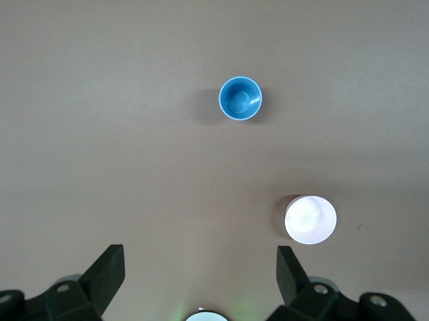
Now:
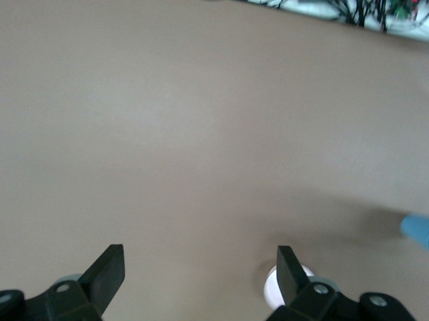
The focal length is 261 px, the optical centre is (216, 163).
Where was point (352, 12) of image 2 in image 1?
out of view
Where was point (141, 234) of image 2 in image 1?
[147, 202]
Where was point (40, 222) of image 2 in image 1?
[45, 214]
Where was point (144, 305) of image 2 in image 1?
[170, 270]
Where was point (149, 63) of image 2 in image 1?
[107, 19]
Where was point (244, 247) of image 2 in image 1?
[255, 190]
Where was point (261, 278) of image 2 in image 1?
[280, 217]
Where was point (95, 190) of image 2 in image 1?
[90, 170]
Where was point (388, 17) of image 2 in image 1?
out of view
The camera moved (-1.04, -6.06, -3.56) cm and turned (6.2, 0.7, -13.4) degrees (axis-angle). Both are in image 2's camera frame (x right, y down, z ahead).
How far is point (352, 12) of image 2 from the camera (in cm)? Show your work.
Same point in image 1: out of view, so can't triangulate
Depth ≈ 58.7 cm
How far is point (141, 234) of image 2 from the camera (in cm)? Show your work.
Same point in image 1: (147, 202)
Lens distortion: small
With the camera's turn undone = (147, 202) rotated by (-6.2, -0.7, 13.4) degrees = (132, 213)
Parallax in y = 213 − 234 = -21 px
Pixels from centre = 213 − 163 = 50 px
Depth = (focal length × move down − pixels from centre × move ahead) / parallax = (261 × (-6.06) − 50 × (-3.56)) / (-21) = (-1581.66 − (-178)) / (-21) = -1403.66 / (-21) = 66.8 cm
